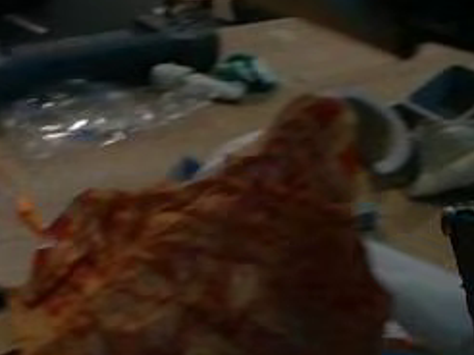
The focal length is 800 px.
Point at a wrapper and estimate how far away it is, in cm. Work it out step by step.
Location: (212, 294)
Edge pixels: (13, 320), (364, 251)
Apparent size = √((364 - 13)² + (320 - 251)²) = 358 px
Physical size ≈ 14.3 cm
Depth = focal length × physical size / apparent size = 800 × 14.3 / 358 = 32.0 cm
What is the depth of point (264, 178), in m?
0.30
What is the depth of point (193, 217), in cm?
29.9
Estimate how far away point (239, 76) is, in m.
0.59
